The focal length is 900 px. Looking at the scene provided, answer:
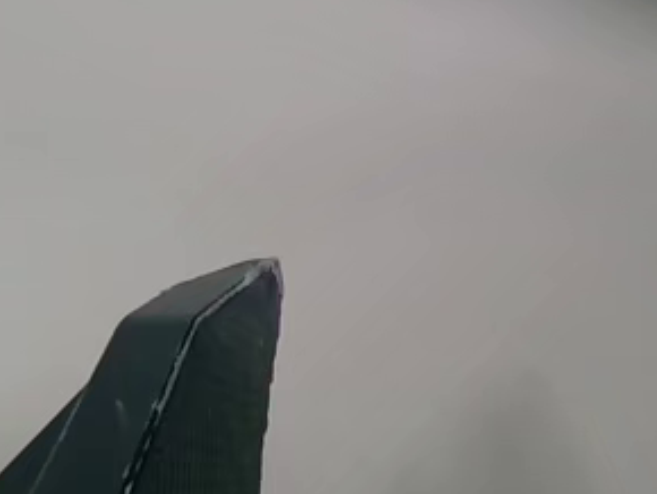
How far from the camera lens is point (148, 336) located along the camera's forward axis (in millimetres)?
76

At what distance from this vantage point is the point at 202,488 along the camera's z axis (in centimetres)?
7.5

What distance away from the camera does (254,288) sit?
3.67 inches

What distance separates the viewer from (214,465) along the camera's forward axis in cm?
7.8

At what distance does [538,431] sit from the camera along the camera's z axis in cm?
13.9

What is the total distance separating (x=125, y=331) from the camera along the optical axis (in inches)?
3.06

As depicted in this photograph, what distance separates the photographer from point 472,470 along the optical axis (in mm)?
135
